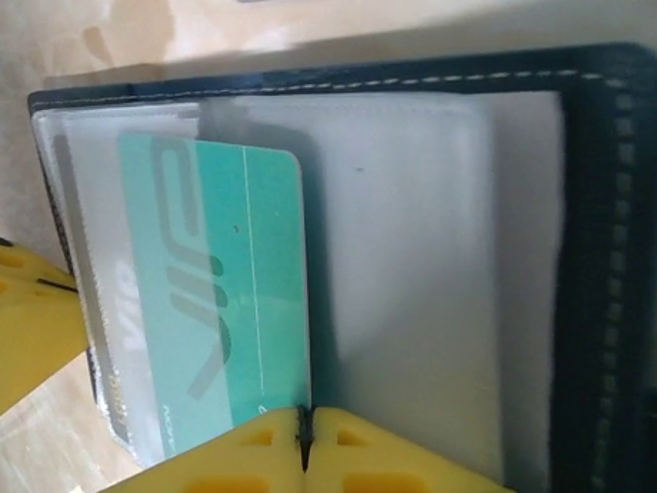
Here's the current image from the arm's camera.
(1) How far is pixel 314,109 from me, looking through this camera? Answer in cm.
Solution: Depth: 8.4cm.
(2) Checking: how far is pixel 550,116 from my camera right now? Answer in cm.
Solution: 6.5cm or so.
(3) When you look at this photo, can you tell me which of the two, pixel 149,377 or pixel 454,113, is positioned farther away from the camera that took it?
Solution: It would be pixel 149,377.
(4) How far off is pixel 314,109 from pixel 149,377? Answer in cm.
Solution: My estimate is 8.2cm.
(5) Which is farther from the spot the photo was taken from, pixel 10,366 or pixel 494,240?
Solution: Pixel 10,366 is further.
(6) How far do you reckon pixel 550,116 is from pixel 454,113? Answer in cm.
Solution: They're about 1.1cm apart.
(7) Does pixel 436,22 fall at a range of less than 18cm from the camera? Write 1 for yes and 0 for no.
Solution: 1
